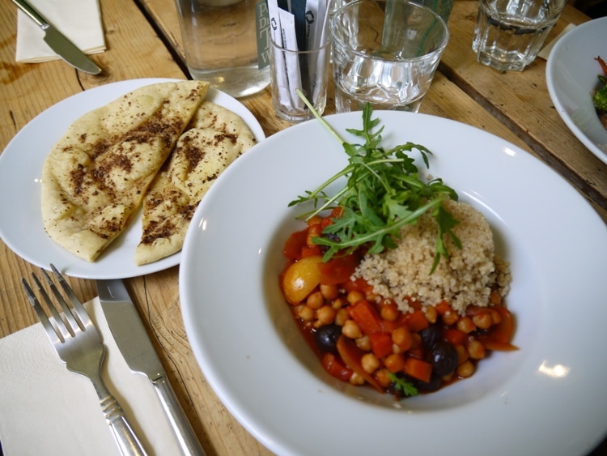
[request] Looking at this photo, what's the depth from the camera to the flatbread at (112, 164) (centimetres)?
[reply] approximately 46.4 cm
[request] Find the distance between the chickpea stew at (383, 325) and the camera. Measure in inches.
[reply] approximately 14.6 in
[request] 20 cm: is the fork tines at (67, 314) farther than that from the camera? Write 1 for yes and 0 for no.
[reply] 1
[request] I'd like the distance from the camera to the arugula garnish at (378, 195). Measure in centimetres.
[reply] approximately 38.8 cm
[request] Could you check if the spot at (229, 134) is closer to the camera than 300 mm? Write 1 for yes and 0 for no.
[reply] 0
